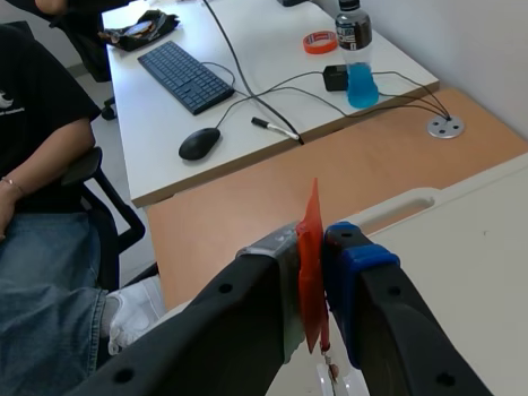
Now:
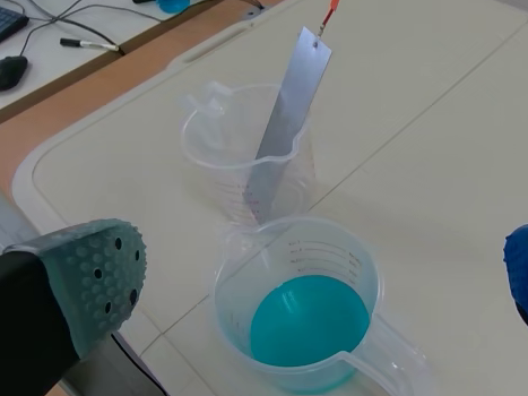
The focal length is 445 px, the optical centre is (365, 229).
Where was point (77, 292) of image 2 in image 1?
on the gripper
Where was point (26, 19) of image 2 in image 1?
[232, 92]
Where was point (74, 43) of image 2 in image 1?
[262, 124]
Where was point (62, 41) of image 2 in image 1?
[254, 120]
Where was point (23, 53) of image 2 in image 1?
[219, 126]
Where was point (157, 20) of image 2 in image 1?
[342, 114]
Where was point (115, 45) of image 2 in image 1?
[297, 134]
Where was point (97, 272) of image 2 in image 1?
on the gripper
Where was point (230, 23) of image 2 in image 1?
[411, 130]
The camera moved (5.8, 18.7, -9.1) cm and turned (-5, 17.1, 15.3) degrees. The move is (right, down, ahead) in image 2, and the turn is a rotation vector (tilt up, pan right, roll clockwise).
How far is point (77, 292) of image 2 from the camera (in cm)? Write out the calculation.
Same point in image 1: it moves with the camera, so can't triangulate
Depth by eye ≈ 8.9 cm
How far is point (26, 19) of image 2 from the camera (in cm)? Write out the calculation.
Same point in image 1: (232, 92)
Lens distortion: too large to triangulate
Depth by eye ≈ 97.2 cm
